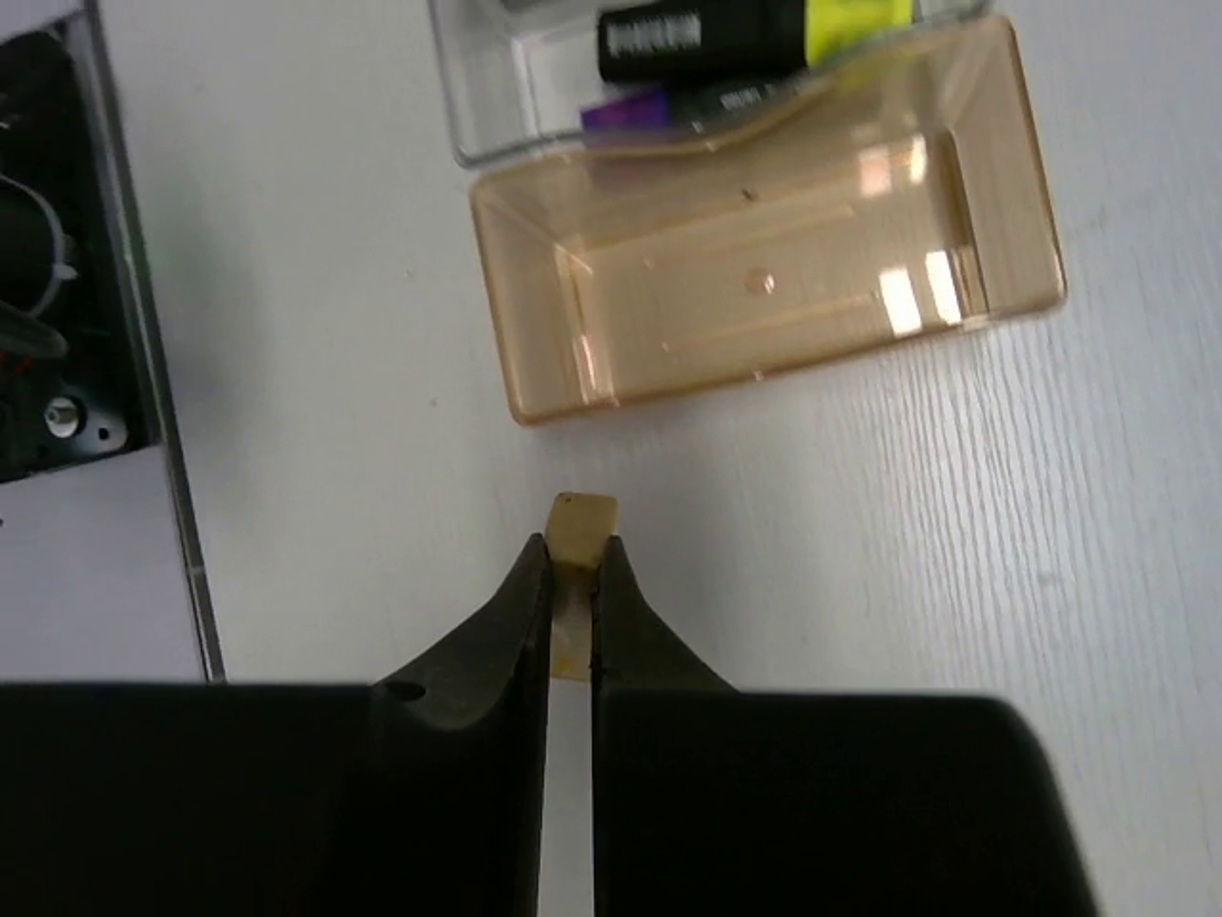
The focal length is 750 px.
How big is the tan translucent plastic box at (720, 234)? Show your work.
Actual span ≈ 15.8 cm
Edge pixels: (490, 290), (1039, 157)
Apparent span = sqrt((1039 - 490)^2 + (290 - 157)^2) = 565 px
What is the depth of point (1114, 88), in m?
0.244
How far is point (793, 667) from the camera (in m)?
0.279
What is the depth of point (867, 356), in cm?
26.8
